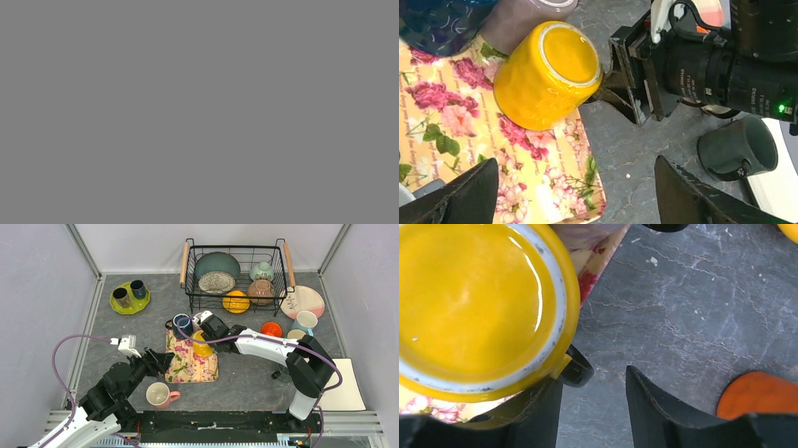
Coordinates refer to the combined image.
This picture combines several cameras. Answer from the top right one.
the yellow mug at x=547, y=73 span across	7.9 cm
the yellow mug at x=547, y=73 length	11.2 cm
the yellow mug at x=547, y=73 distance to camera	30.5 cm
